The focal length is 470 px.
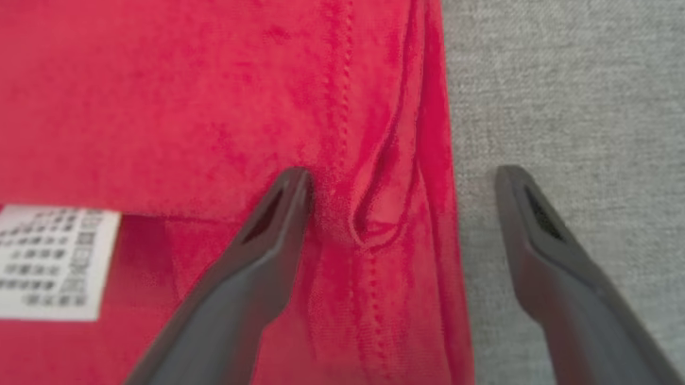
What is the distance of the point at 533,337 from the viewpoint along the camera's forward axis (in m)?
0.101

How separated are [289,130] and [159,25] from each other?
0.121 ft

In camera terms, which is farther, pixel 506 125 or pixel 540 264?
pixel 506 125

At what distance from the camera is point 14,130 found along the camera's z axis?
10.5 centimetres

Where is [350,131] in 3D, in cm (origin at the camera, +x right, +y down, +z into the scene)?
(0.2, -1.2, 9.5)

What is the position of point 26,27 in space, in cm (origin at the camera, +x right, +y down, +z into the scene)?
(-7.0, -3.7, 10.4)

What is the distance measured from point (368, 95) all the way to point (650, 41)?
2.53 inches

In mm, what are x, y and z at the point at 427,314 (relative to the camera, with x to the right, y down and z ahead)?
(18, 25, 98)

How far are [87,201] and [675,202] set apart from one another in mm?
126

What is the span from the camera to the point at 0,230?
0.347 ft

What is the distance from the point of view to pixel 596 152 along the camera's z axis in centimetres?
9.6

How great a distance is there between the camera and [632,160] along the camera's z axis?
0.095m

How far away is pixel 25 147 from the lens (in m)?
0.105

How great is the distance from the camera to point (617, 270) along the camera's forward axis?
3.84 inches

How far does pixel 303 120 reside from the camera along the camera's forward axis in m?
0.098

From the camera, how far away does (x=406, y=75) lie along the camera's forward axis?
93mm

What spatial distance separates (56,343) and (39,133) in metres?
0.049

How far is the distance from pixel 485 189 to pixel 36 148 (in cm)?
9.8

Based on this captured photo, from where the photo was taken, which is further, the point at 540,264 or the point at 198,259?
the point at 198,259

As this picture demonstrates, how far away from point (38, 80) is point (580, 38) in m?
0.119
